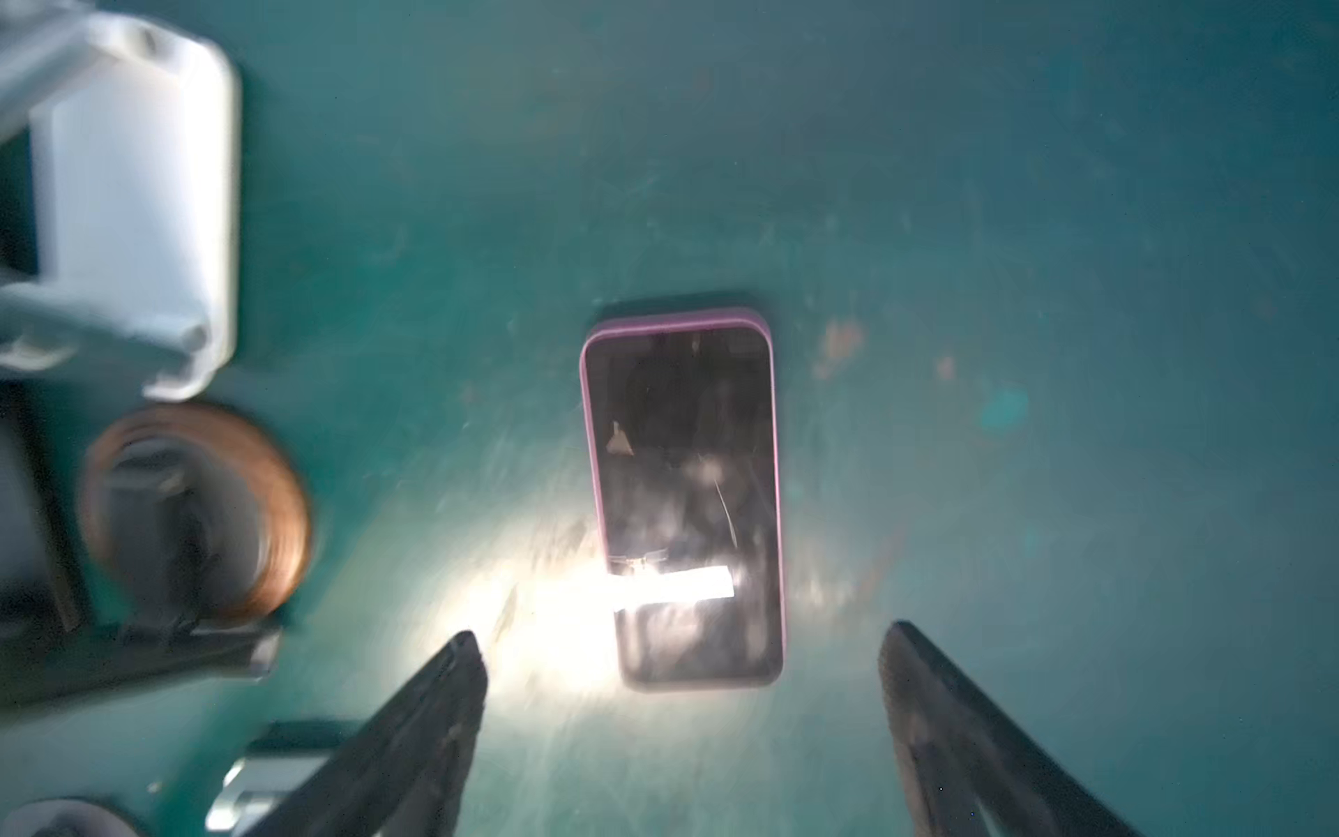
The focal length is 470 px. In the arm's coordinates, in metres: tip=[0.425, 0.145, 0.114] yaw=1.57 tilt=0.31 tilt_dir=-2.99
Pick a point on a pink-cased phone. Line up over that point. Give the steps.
Pink-cased phone: pixel (681, 492)
Spot straight below the gripper: (678, 480)
Gap right in the image ~ 0.002 m
Gap up in the image ~ -0.005 m
Image right, in the arm's axes = (cos(yaw), sin(yaw)) = (cos(1.57), sin(1.57)) = (0.001, 1.000)
Image up, in the arm's axes = (-sin(yaw), cos(yaw)) = (-1.000, 0.001)
Move = gap right * image right + gap up * image up = 0.002 * (0.001, 1.000) + (-0.005) * (-1.000, 0.001) = (0.005, 0.002) m
Goal = tip + move = (0.425, 0.145) + (0.005, 0.002) = (0.430, 0.147) m
Length of the move = sqrt(0.005**2 + 0.002**2) = 0.005 m
Already lined up (within 0.02 m)? 0.005 < 0.02, so yes
